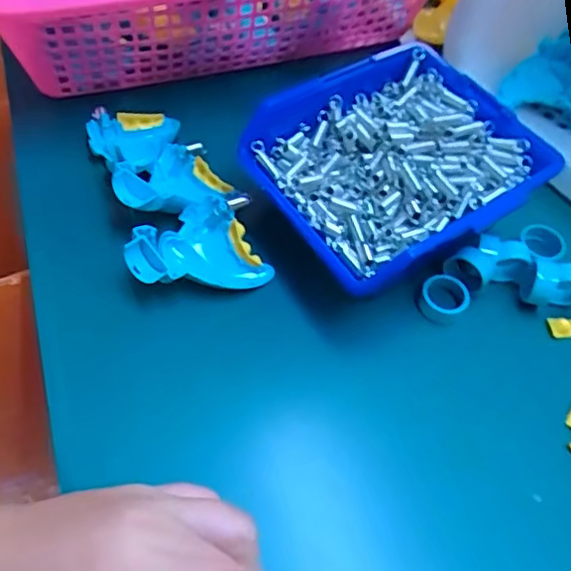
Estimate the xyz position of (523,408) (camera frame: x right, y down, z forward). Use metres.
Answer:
(0.124, 0.064, 0.309)

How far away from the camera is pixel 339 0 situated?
38.7 cm

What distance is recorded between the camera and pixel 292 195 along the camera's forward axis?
32.0 centimetres

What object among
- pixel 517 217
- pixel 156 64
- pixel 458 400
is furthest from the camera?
pixel 156 64

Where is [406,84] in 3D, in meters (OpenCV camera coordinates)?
(0.073, -0.121, 0.358)

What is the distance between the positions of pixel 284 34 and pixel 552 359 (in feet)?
0.876

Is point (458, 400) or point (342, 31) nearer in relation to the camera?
point (458, 400)

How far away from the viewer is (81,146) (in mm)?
368

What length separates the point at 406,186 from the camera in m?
0.328

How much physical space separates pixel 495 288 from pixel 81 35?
28.3 cm

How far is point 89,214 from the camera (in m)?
0.358

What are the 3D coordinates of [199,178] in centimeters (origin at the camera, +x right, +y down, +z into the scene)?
(-5.3, -6.6, 36.0)

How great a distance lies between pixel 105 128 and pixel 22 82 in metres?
0.065

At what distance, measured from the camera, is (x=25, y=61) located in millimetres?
357

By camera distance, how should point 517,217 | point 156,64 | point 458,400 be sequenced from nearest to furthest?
point 458,400 → point 517,217 → point 156,64

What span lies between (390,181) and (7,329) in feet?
1.003

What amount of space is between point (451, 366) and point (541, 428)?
0.176 feet

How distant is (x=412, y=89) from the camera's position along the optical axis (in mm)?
352

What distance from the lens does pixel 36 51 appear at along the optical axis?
0.349 meters

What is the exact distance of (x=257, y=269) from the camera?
0.330 metres

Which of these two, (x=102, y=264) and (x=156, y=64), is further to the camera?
(x=156, y=64)

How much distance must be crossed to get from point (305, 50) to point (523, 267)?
0.218m
